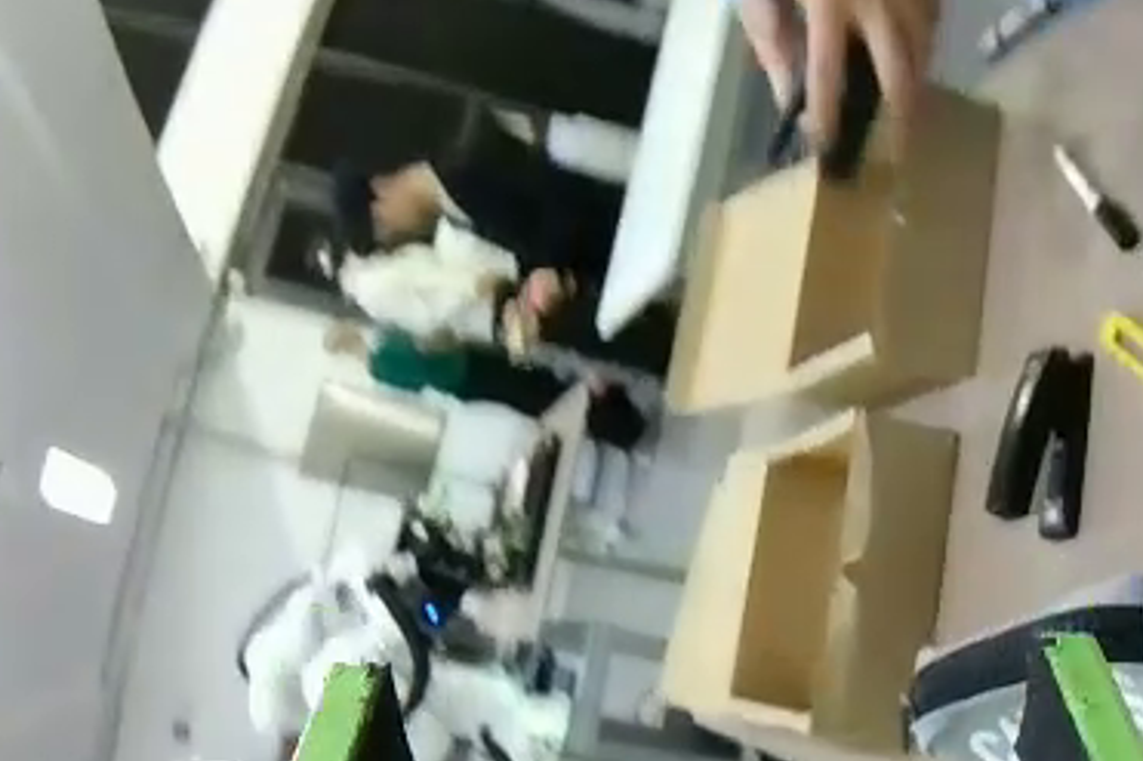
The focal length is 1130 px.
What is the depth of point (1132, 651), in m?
0.48
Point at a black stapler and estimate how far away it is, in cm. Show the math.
Location: (1045, 435)
Edge pixels: (1033, 508), (1049, 349)
Span in pixels = √((1049 − 1033)² + (508 − 349)²) = 160 px
Real span ≈ 10.0 cm
Depth = focal length × real span ÷ span in pixels = 1130 × 10.0 ÷ 160 = 70.6 cm
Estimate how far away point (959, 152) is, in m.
0.86
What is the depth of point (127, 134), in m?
4.04
